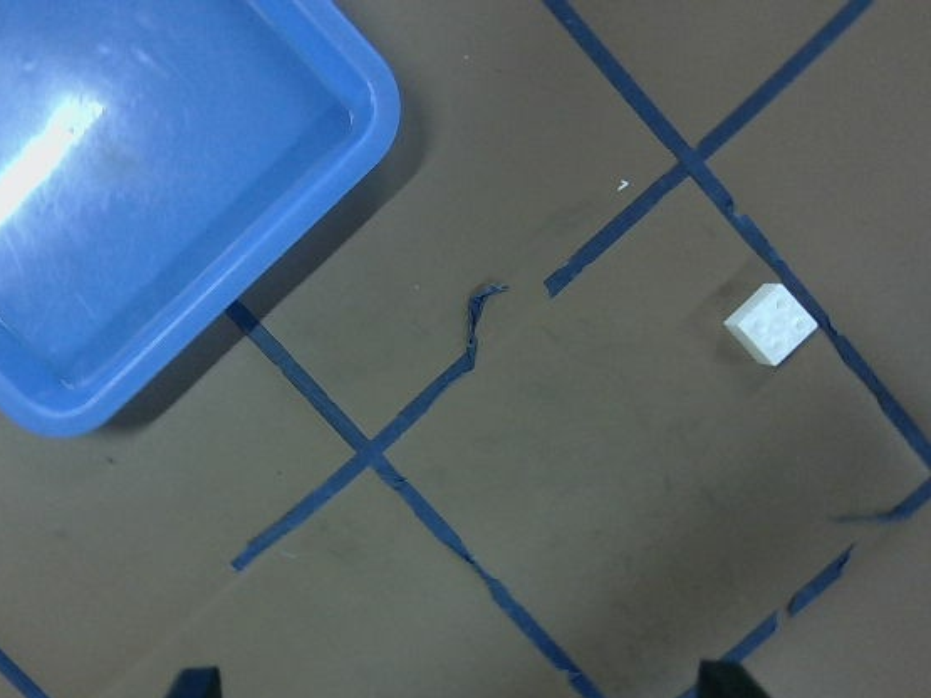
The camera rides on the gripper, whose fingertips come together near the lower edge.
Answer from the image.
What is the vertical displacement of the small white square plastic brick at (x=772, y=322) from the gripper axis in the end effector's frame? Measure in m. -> 0.071m up in the tool frame.
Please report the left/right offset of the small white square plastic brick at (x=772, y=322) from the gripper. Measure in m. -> 0.188m to the right to line up with the small white square plastic brick at (x=772, y=322).
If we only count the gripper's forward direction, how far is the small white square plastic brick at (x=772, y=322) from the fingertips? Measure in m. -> Close to 0.268m.
